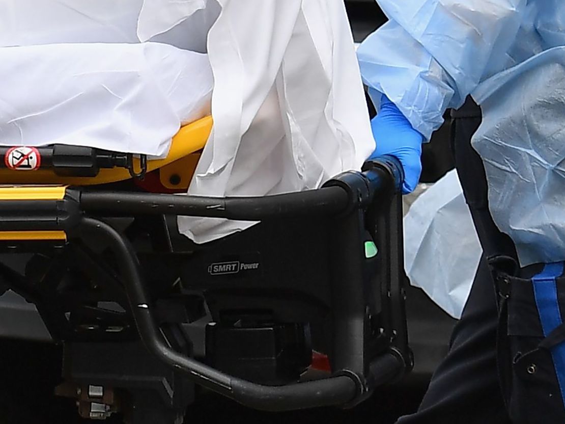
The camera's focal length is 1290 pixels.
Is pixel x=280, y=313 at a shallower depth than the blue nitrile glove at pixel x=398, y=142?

Yep.

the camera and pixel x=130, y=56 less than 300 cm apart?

Yep.

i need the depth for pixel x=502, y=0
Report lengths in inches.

59.7

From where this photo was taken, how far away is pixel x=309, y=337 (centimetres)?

136.1

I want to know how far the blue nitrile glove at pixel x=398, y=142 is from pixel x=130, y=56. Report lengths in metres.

0.401

